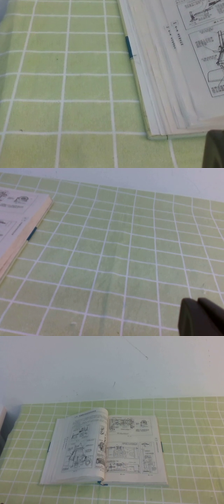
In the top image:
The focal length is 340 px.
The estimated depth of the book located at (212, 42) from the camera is 381 millimeters.
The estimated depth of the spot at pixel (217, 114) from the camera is 331 millimeters.
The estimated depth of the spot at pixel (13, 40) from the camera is 433 millimeters.
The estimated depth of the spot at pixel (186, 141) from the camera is 331 millimeters.
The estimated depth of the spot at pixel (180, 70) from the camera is 381 millimeters.
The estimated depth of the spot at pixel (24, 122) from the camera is 344 millimeters.
